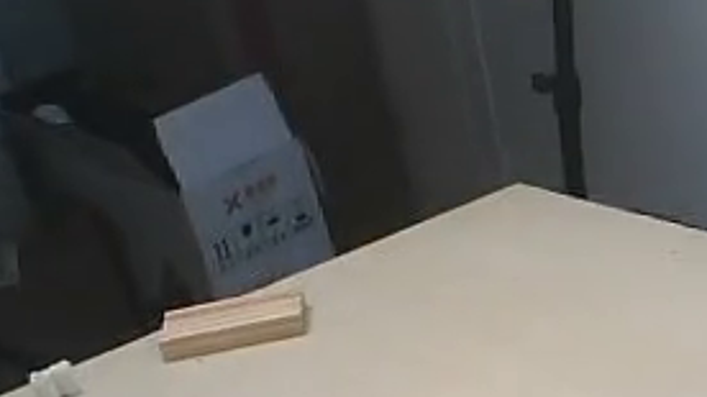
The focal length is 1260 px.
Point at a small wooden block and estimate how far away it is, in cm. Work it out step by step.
Pixel: (239, 324)
Opposite edges: (162, 339), (305, 309)
Apparent span = sqrt((305 - 162)^2 + (339 - 309)^2) = 146 px
Real span: about 11.0 cm
Distance from the camera = focal length * real span / apparent span = 1260 * 11.0 / 146 = 94.9 cm
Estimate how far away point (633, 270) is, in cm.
94.7
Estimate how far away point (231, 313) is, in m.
0.971
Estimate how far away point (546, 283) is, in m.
0.953
